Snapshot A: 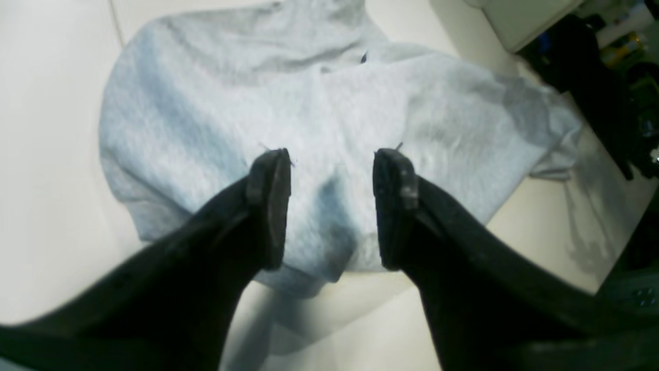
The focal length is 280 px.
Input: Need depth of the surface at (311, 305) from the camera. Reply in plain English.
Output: Looking through the camera, the surface at (311, 305) is about 19.4 centimeters away.
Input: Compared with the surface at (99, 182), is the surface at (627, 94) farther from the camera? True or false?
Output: True.
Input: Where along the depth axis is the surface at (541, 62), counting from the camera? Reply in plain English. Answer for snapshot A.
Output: From where the picture was taken, the surface at (541, 62) is about 44.1 centimeters away.
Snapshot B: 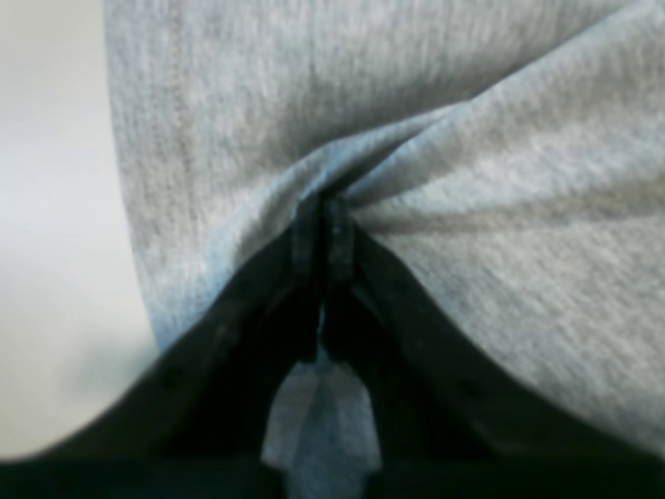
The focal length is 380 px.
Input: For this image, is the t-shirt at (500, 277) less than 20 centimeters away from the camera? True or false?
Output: True.
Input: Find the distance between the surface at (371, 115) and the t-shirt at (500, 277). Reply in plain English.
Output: The real-world distance between the surface at (371, 115) and the t-shirt at (500, 277) is approximately 6.4 centimeters.
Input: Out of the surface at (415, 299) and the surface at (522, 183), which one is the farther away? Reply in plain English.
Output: When the surface at (415, 299) and the surface at (522, 183) are compared by camera distance, the farther is the surface at (522, 183).
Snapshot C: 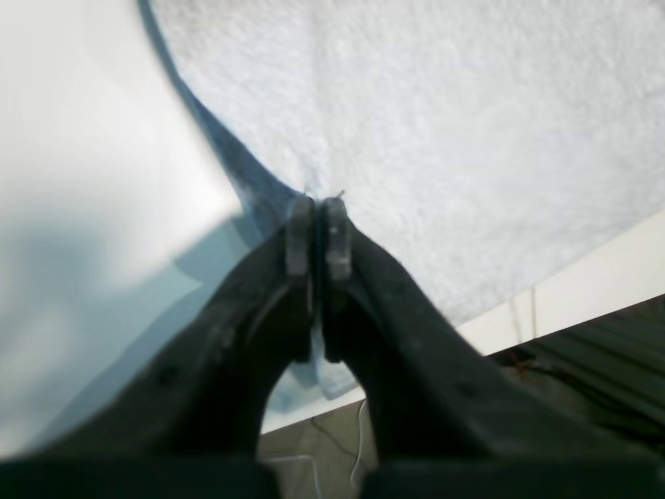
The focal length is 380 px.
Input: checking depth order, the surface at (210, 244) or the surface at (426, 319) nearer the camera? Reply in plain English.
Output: Comparing the surface at (210, 244) and the surface at (426, 319), the smaller distance from the camera belongs to the surface at (426, 319).
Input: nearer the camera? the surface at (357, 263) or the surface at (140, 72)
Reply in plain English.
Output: The nearer to the camera, of the surface at (357, 263) and the surface at (140, 72), is the surface at (357, 263).
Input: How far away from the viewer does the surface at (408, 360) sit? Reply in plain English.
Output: The distance between the lens and the surface at (408, 360) is 6.4 centimeters.
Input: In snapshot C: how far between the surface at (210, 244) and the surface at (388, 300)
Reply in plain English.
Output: Taking depth into account, the surface at (210, 244) and the surface at (388, 300) are 10.0 centimeters apart.
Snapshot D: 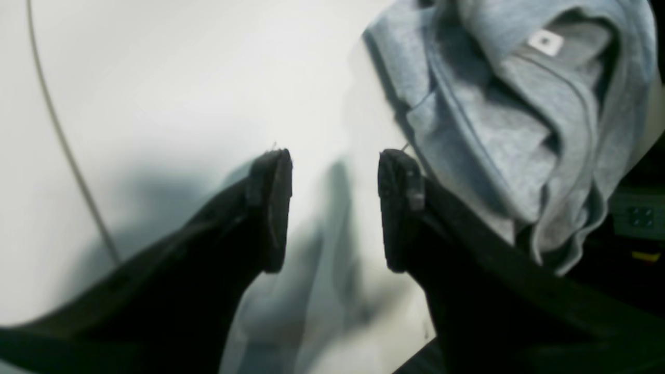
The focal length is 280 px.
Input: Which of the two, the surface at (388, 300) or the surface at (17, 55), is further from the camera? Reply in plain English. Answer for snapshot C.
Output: Of the surface at (388, 300) and the surface at (17, 55), the one with the larger depth is the surface at (17, 55).
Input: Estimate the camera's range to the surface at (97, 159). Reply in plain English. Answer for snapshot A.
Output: Measured from the camera, the surface at (97, 159) is 16.9 centimeters away.
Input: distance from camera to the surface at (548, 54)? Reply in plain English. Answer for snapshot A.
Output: Along the camera's viewing axis, the surface at (548, 54) is 43.3 centimeters out.
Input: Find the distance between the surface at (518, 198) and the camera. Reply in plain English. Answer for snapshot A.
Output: Relative to the camera, the surface at (518, 198) sits at a depth of 31.8 centimeters.
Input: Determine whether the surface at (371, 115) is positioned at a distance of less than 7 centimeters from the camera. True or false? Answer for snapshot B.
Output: False.
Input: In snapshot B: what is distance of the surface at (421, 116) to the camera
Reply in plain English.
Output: Along the camera's viewing axis, the surface at (421, 116) is 11.4 centimeters out.
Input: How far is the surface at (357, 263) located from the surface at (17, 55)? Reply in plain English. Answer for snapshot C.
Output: The surface at (357, 263) and the surface at (17, 55) are 13.6 centimeters apart.
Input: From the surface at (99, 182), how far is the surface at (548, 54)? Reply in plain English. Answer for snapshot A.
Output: The vector from the surface at (99, 182) to the surface at (548, 54) has a length of 58.4 centimeters.
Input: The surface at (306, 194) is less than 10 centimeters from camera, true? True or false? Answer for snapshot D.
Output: False.
